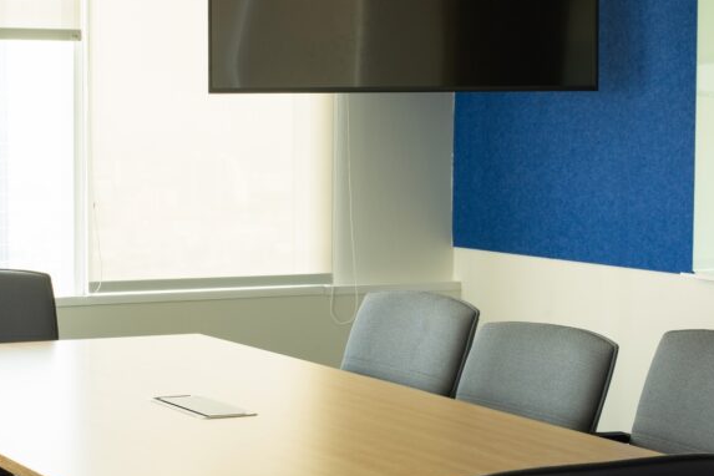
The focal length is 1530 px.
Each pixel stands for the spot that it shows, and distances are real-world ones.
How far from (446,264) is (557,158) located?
0.86 m

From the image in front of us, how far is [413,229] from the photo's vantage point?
22.1ft

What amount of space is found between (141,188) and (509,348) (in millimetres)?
2338

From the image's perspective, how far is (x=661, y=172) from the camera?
567 cm

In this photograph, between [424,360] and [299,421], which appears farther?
[424,360]

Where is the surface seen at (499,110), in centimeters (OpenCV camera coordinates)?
(60, -54, 657)

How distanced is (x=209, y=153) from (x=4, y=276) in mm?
1330

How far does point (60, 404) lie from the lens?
3852 mm

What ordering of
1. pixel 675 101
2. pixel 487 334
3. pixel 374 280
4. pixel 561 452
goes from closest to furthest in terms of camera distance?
pixel 561 452
pixel 487 334
pixel 675 101
pixel 374 280

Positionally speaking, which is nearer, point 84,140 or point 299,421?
point 299,421

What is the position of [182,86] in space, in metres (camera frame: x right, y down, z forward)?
(-0.71, -0.61, 6.21)

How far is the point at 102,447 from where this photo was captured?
3.33m

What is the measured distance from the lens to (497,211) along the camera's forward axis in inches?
259

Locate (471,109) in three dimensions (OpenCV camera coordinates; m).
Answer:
(0.50, -0.56, 6.73)

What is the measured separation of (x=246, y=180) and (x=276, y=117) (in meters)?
0.30

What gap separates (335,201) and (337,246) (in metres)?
0.19

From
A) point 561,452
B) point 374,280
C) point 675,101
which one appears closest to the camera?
point 561,452

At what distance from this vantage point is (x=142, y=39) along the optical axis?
20.1 feet

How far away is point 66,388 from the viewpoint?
4094mm

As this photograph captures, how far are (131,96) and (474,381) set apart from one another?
7.76 feet

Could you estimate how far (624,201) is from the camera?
5.84 metres

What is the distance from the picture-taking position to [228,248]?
20.9 feet

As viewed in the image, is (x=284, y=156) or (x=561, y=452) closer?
(x=561, y=452)
